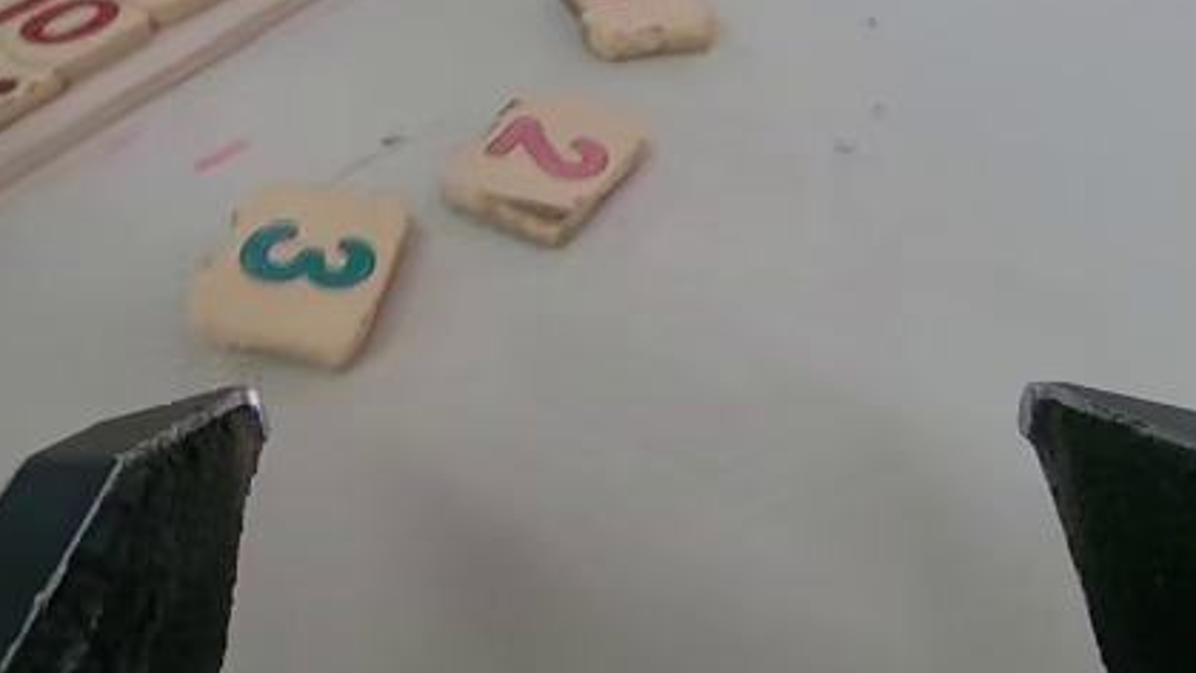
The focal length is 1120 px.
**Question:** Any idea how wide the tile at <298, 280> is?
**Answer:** 1.1 in

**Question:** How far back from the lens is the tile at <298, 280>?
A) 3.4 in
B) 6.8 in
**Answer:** B) 6.8 in

